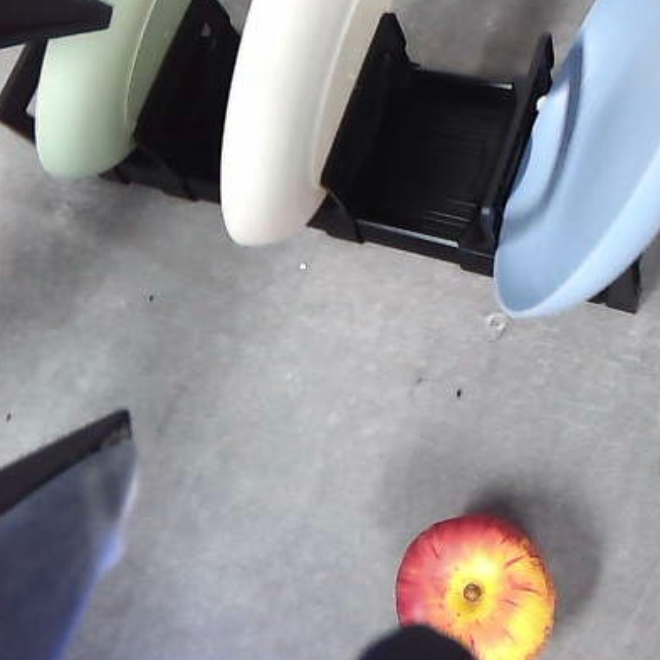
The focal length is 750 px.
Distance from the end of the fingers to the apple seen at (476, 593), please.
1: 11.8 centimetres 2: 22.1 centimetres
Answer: 2
